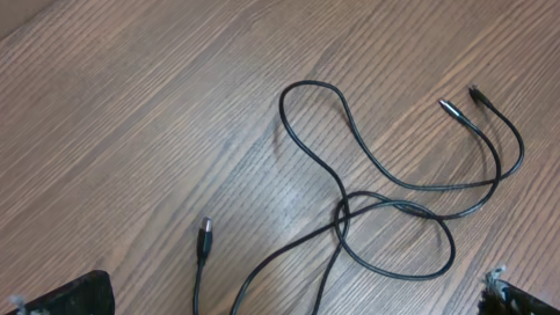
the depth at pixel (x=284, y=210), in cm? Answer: The range from the camera to pixel (x=284, y=210) is 41.3 centimetres.
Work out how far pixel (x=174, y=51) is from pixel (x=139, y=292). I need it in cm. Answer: The straight-line distance between pixel (x=174, y=51) and pixel (x=139, y=292) is 26.6 centimetres.
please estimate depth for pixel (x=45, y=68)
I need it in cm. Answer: The z-distance from the camera to pixel (x=45, y=68) is 43.2 centimetres.
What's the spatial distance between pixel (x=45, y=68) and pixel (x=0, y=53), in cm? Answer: Taking depth into account, pixel (x=45, y=68) and pixel (x=0, y=53) are 5.2 centimetres apart.
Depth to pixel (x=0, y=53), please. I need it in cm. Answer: Pixel (x=0, y=53) has a depth from the camera of 43.3 centimetres.
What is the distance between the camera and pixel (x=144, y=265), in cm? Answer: The estimated depth of pixel (x=144, y=265) from the camera is 39.7 centimetres.
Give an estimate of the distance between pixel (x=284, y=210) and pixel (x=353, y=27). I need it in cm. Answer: The vector from pixel (x=284, y=210) to pixel (x=353, y=27) has a length of 23.7 centimetres.
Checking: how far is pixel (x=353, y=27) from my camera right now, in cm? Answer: Pixel (x=353, y=27) has a depth from the camera of 45.7 centimetres.
